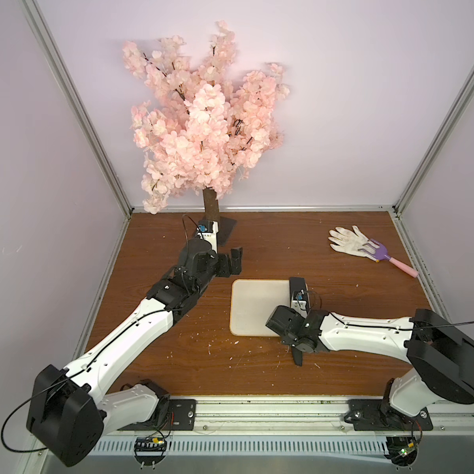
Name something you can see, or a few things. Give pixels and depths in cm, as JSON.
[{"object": "white work glove", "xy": [343, 239], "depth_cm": 112.3}, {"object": "purple pink toy rake", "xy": [381, 254], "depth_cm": 106.5}, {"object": "pink cherry blossom tree", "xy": [187, 147], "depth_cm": 63.3}]
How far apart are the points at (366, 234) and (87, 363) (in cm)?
103.0
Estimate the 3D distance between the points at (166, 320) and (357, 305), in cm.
67.7
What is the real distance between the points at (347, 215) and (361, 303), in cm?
41.8
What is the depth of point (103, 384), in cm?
43.1
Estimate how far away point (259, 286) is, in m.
0.990
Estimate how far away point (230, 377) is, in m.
0.814
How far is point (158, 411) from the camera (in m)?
0.655
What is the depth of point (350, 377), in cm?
81.5
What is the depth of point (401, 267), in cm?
103.1
